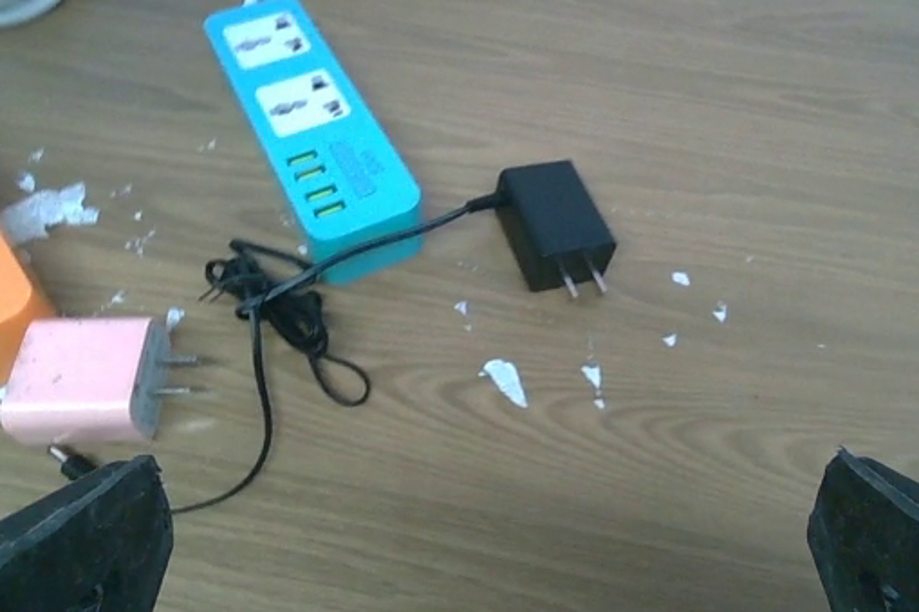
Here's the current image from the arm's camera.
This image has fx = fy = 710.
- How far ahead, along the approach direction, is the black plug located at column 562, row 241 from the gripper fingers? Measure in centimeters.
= 18.4
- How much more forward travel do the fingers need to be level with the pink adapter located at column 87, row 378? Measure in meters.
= 0.124
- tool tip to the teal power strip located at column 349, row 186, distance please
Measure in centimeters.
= 21.0
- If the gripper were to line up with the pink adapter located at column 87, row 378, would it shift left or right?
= left
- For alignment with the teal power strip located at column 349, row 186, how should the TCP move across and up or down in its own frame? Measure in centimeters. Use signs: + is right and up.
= [-5.8, -2.8]
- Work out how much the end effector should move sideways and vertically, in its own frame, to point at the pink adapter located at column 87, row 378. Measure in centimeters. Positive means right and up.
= [-13.7, -6.8]
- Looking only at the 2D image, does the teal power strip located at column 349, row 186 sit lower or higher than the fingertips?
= higher
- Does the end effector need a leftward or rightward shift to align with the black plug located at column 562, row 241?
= right
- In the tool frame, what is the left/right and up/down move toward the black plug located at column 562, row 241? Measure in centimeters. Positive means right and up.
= [2.8, -4.5]
